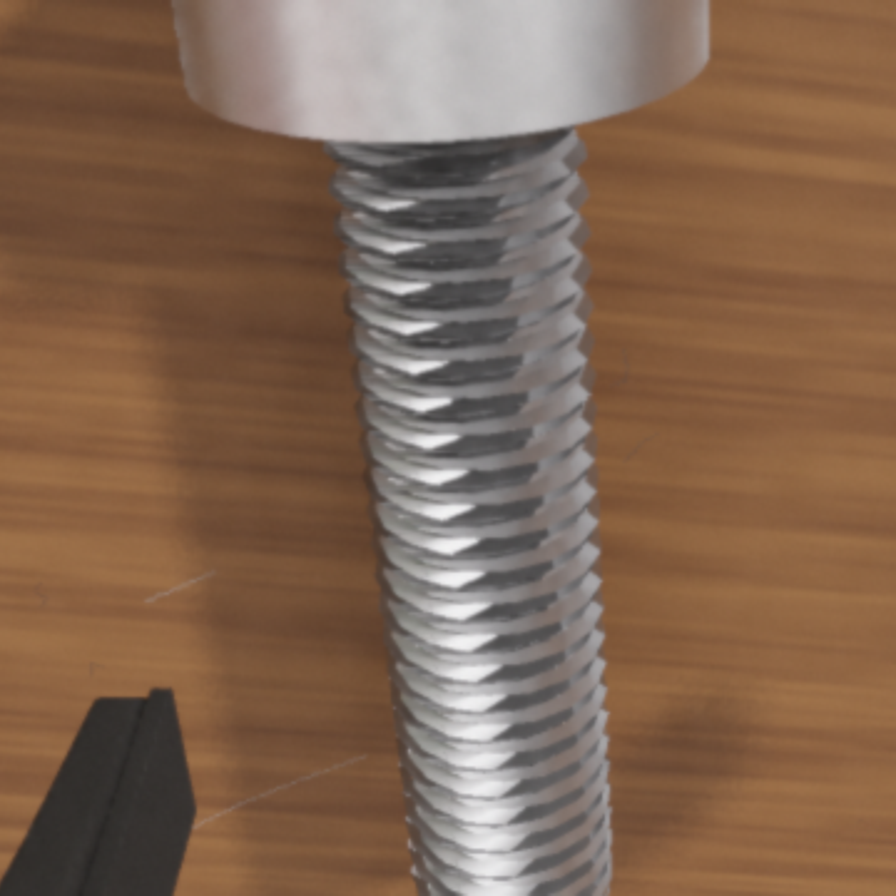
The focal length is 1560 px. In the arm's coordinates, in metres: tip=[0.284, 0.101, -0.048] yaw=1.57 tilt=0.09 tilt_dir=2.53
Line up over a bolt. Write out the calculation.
Bolt: pixel (469, 379)
Going straight down, the gripper lands at: (672, 484)
Gap right in the image ≈ -0.019 m
Gap up in the image ≈ 0.025 m
Image right, in the arm's axes = (cos(yaw), sin(yaw)) = (cos(1.57), sin(1.57)) = (0.001, 1.000)
Image up, in the arm's axes = (-sin(yaw), cos(yaw)) = (-1.000, 0.001)
Move = gap right × image right + gap up × image up = -0.019 × (0.001, 1.000) + 0.025 × (-1.000, 0.001) = (-0.025, -0.019) m
Goal = tip + move = (0.284, 0.101) + (-0.025, -0.019) = (0.259, 0.082) m
Distance to move = √((-0.025)² + (-0.019)²) = 0.031 m
Lined up before moving (within 0.02 m)? 0.031 ≥ 0.02, so no
